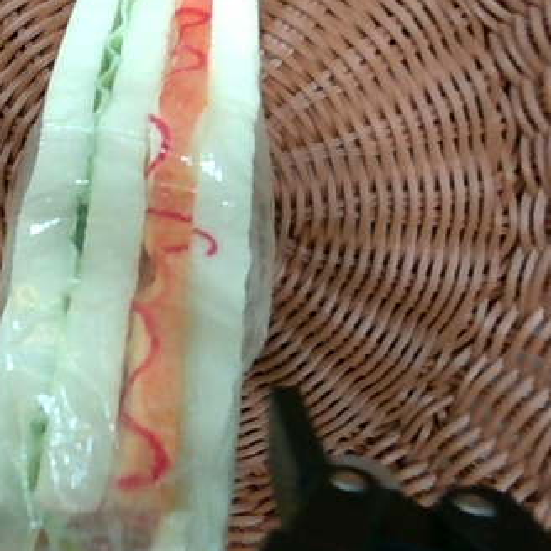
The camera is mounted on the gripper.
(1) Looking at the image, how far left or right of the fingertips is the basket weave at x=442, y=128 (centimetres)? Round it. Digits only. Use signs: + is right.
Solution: +9
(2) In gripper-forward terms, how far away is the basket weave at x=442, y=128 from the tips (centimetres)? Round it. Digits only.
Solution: 5
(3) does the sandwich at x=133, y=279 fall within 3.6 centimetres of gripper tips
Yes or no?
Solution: No.
